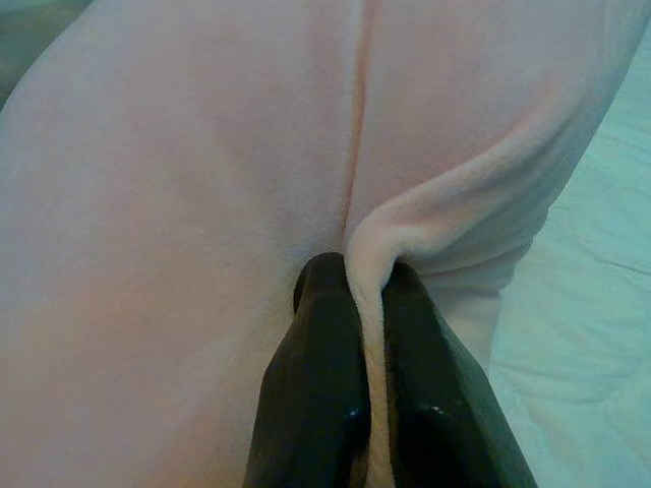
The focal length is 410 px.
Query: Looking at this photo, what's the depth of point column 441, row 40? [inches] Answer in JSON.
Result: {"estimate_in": 3.4}
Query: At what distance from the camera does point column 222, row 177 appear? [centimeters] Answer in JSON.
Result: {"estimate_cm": 9.8}
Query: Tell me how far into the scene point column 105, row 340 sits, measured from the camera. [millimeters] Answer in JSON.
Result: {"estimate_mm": 93}
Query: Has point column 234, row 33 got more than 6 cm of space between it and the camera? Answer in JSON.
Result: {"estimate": true}
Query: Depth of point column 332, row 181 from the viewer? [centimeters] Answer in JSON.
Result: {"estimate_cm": 9.5}
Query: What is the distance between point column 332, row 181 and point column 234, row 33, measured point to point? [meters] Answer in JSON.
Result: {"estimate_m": 0.043}
